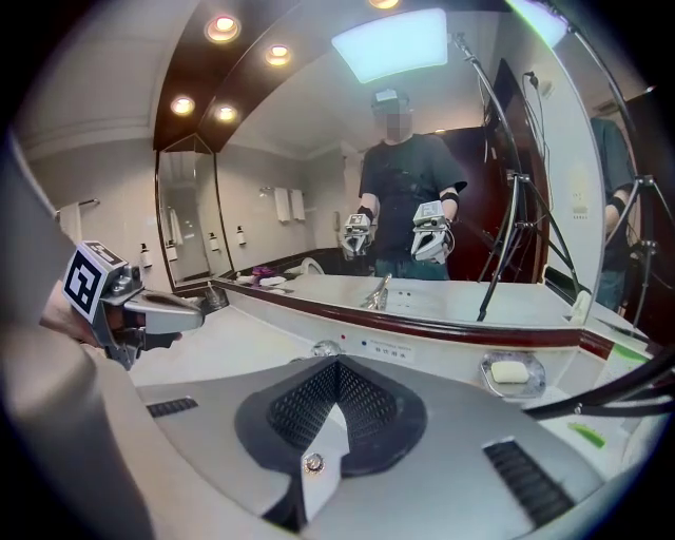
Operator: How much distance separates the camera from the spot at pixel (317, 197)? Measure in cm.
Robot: 192.3 centimeters
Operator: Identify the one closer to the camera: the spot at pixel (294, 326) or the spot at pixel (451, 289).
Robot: the spot at pixel (294, 326)
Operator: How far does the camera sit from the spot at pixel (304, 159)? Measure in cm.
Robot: 181.8 centimeters
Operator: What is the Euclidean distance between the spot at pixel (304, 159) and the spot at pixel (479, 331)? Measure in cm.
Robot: 237.7 centimeters
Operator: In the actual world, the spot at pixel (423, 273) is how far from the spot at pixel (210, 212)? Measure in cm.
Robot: 166.7 centimeters
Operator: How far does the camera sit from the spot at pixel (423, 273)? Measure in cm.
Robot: 76.3 centimeters
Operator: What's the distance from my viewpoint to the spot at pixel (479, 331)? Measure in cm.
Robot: 19.3 centimeters
